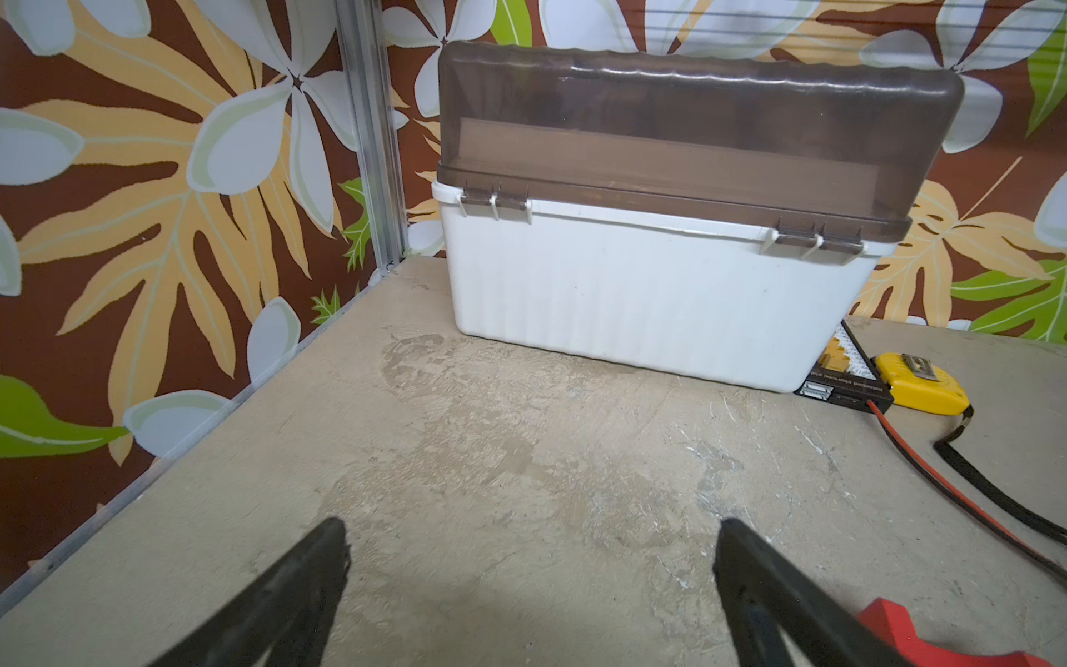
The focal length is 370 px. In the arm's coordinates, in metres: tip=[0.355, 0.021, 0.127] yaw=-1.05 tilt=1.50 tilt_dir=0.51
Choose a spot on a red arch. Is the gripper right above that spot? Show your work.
Red arch: at (901, 630)
Spot straight below the gripper: below the picture
Offset right in the picture ≈ 0.166 m
Offset up in the picture ≈ 0.019 m
Picture right, in the arm's axes = (cos(yaw), sin(yaw)) = (cos(-1.05), sin(-1.05)) = (0.498, -0.867)
Picture up, in the arm's axes = (-sin(yaw), cos(yaw)) = (0.867, 0.498)
Move = offset right · picture right + offset up · picture up = 0.166 · (0.498, -0.867) + 0.019 · (0.867, 0.498) = (0.099, -0.134) m
New position = tip + move = (0.355, 0.021) + (0.099, -0.134) = (0.454, -0.113) m
Distance to move = √(0.099² + (-0.134)²) = 0.167 m
Lined up (within 0.02 m)? 0.167 ≥ 0.02, so no
